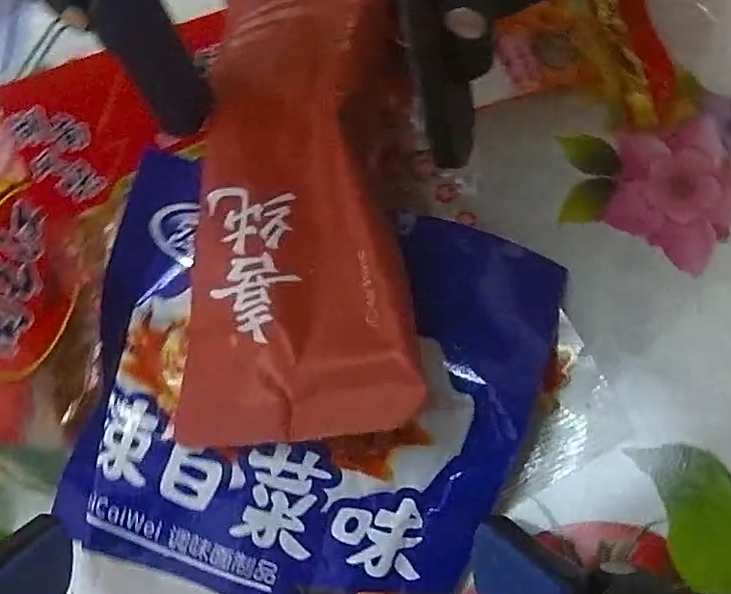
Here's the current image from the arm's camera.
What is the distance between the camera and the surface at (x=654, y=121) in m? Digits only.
0.178
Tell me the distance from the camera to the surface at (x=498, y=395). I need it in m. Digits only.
0.159
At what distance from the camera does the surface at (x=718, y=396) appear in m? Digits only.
0.153
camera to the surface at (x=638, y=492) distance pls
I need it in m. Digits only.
0.154
